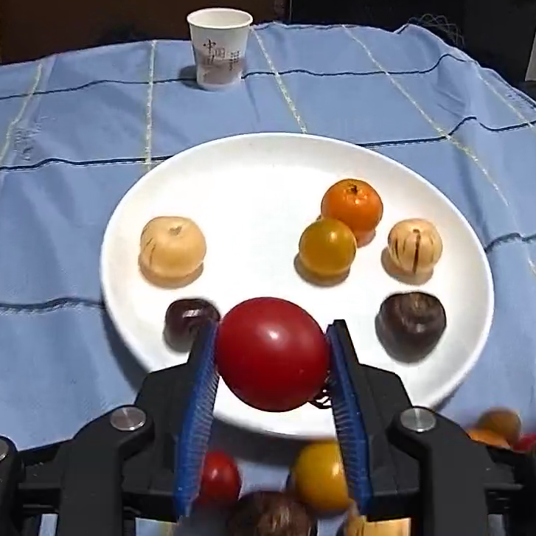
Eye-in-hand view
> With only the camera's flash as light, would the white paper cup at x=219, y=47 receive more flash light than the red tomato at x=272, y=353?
No.
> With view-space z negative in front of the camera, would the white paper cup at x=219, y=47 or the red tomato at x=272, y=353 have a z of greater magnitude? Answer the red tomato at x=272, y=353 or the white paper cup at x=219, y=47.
The white paper cup.
